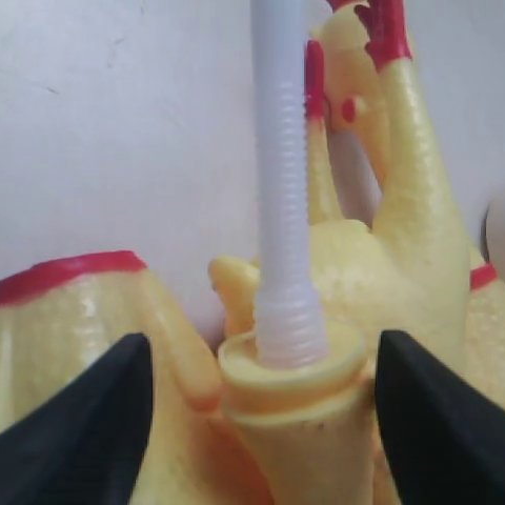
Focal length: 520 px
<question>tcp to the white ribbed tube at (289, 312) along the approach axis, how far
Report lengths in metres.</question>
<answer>0.006</answer>
